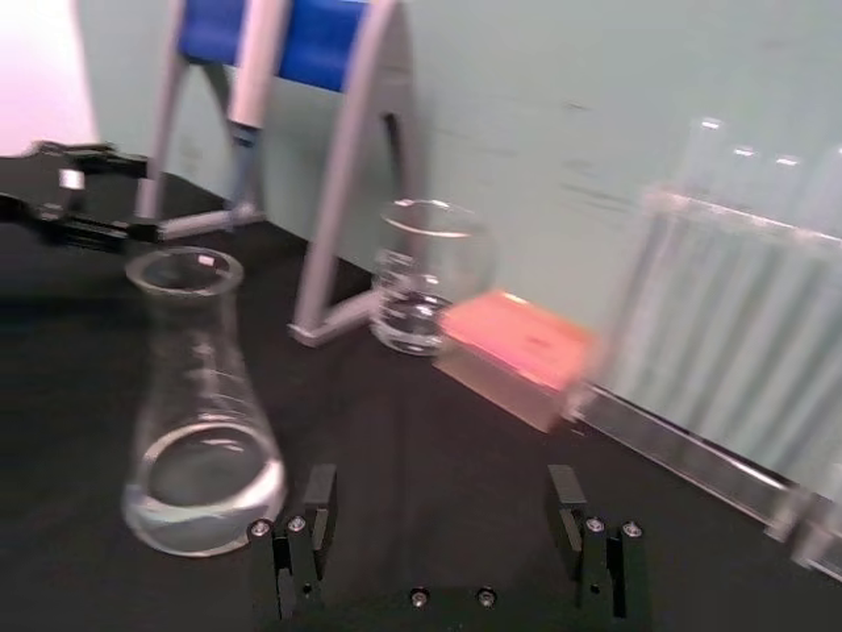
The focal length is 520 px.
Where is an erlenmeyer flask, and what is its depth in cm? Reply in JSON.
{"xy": [205, 477], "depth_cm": 27.1}
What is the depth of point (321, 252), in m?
0.432
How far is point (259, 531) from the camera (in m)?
0.134
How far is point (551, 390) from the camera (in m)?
0.378
